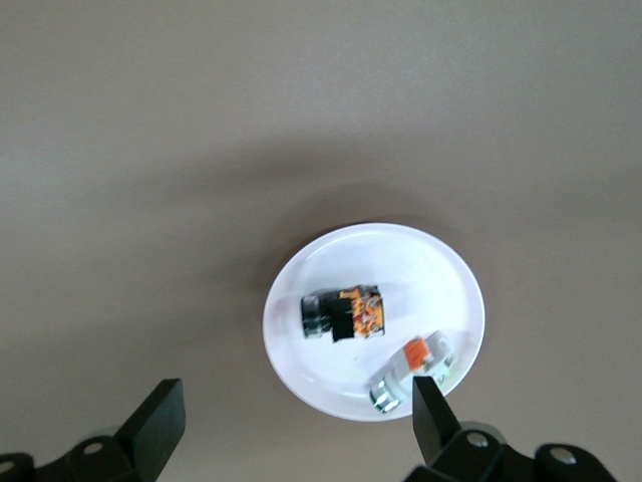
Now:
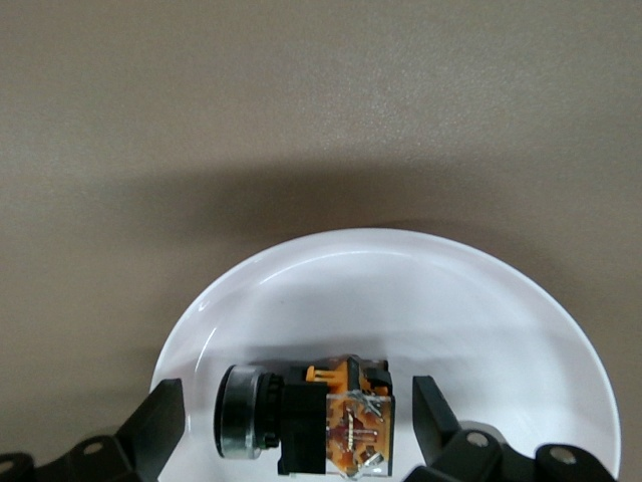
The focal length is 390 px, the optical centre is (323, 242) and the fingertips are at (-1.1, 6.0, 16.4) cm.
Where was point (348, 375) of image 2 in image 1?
[359, 292]
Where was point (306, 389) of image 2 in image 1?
[341, 301]
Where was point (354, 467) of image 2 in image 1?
[367, 333]
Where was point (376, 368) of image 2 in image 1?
[372, 288]
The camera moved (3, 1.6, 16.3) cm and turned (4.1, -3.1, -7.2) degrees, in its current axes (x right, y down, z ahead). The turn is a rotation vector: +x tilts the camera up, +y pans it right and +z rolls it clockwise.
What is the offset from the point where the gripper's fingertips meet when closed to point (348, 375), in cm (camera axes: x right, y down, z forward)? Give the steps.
Match in image 1: (359, 292)
Lens distortion: small
With the camera's turn undone = (359, 292) rotated by (-4.1, 3.1, 7.2) degrees = (372, 327)
Shift in y = 327 - 375 = -48 px
Pixels from centre = 327 - 242 = 85 px
Depth = (focal length * move down - pixels from centre * move ahead) / shift = (390 * 1.6 - 85 * 16.3) / (-48) = (624 - 1385.5) / (-48) = -761.5 / (-48) = 15.9 cm
Right of the camera = (x - centre x) * depth / focal length = (348 - 323) * 15.9 / 390 = 1.0 cm
Down from the camera = (y - centre y) * depth / focal length = (375 - 242) * 15.9 / 390 = 5.4 cm
From the fingertips = (right, down, depth) - fingertips = (1.0, 5.4, 15.9) - (-1.1, 6.0, 16.4) = (2.1, -0.6, -0.5) cm
Between the fingers? maybe
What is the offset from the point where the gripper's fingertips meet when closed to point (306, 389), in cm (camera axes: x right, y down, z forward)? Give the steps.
Match in image 1: (341, 301)
Lens distortion: small
With the camera's turn undone = (341, 301) rotated by (-4.1, 3.1, 7.2) degrees = (353, 333)
Shift in y = 333 - 389 = -56 px
Pixels from centre = 333 - 242 = 91 px
Depth = (focal length * move down - pixels from centre * move ahead) / shift = (390 * 1.6 - 91 * 16.3) / (-56) = (624 - 1483.3) / (-56) = -859.3 / (-56) = 15.3 cm
Right of the camera = (x - centre x) * depth / focal length = (306 - 323) * 15.3 / 390 = -0.7 cm
Down from the camera = (y - centre y) * depth / focal length = (389 - 242) * 15.3 / 390 = 5.8 cm
From the fingertips = (right, down, depth) - fingertips = (-0.7, 5.8, 15.3) - (-1.1, 6.0, 16.4) = (0.4, -0.2, -1.1) cm
Between the fingers? yes
